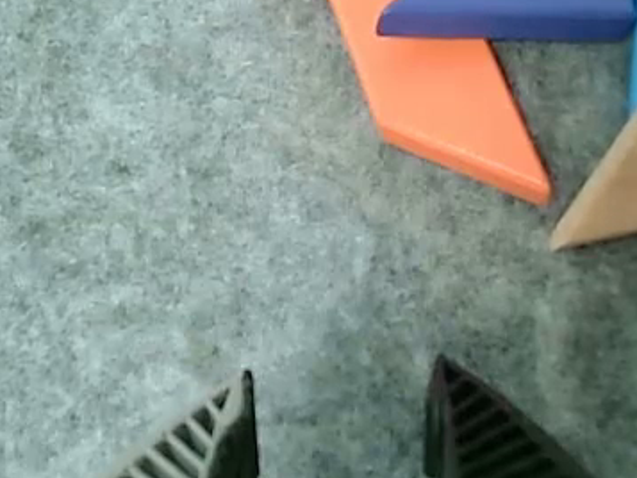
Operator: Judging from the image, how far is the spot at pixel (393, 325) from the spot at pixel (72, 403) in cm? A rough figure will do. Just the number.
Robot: 6
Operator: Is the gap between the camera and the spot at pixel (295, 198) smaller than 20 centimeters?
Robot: Yes
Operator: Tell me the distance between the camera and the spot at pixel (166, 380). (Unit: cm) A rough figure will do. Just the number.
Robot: 14
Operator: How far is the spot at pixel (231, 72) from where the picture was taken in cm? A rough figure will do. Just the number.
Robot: 15
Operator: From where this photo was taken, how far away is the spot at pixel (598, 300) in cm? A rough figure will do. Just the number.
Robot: 14
